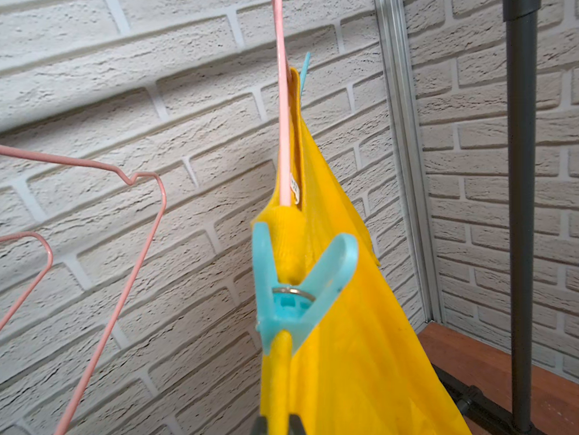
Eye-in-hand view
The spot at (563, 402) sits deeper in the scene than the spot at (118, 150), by 12.7 cm.
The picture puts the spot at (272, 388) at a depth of 8.5 cm.
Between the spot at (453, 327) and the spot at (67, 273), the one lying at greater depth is the spot at (453, 327).
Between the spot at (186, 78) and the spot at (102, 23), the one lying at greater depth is the spot at (186, 78).
